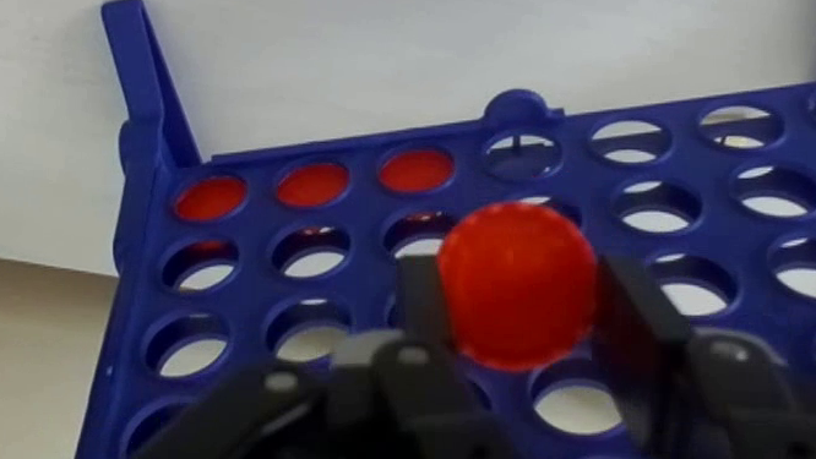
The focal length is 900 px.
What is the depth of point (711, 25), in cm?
33.6
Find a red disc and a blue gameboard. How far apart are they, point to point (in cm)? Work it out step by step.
Red disc: at (517, 282), depth ≈ 17.0 cm
Blue gameboard: at (736, 241), depth ≈ 25.1 cm
Gap across the image ≈ 7.5 cm
Depth gap = 25.1 - 17.0 = 8.1 cm
Distance = sqrt(gap across the image^2 + depth gap^2) = sqrt(7.5^2 + 8.1^2) = 11.0 cm
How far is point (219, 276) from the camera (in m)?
0.28
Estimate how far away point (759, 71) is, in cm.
35.1
